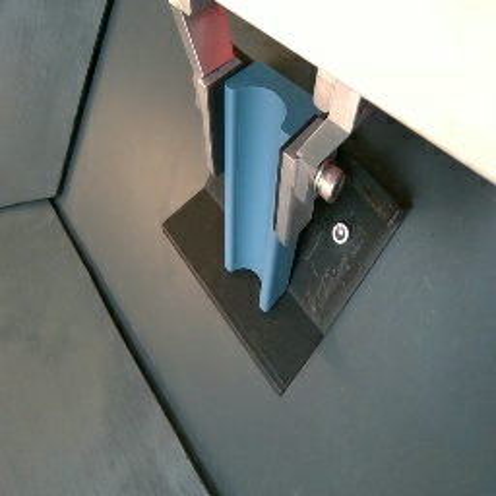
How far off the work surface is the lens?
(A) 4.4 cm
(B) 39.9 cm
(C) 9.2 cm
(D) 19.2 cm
(D)
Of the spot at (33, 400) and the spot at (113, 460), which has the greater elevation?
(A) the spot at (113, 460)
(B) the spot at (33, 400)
(B)
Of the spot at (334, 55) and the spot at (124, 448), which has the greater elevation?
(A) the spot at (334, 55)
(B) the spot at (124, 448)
(A)
